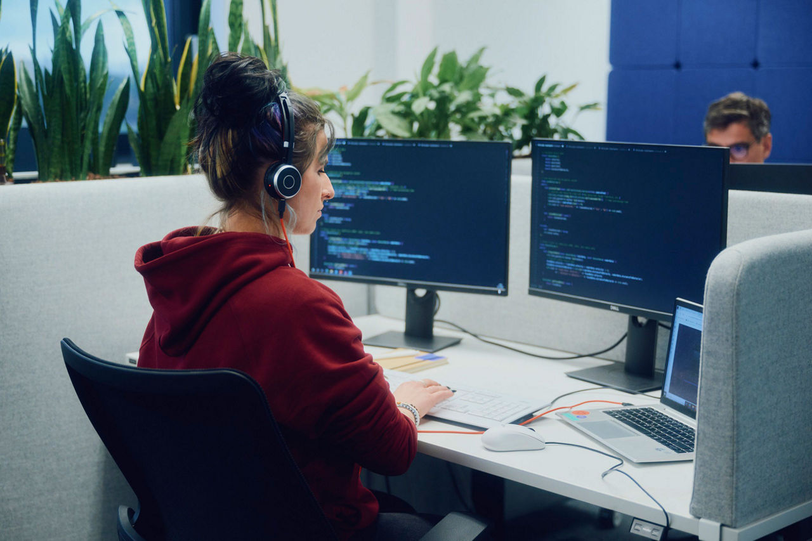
Input: Identify the one closer to the camera: the computer monitor at 627,234 or the point at 310,297. Format: JSON
Output: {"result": "point at 310,297"}
Input: What distance separates the black headphones at 284,170 from the camera? (in feet) Roughly is fine. Format: JSON
Output: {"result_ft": 6}
Input: depth of the white keyboard at 472,403
(in feet) Roughly is fine. Format: JSON
Output: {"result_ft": 7}
Input: Where along the depth axis is the point at 49,463, counting from the camera? (in feet) Roughly is fine. Format: JSON
Output: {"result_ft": 8}
Input: Find the real distance, not the image one, between the laptop at 663,417 and the white keyboard at 472,403. (in feet) Roughly is fine. Format: JSON
Output: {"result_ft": 1}
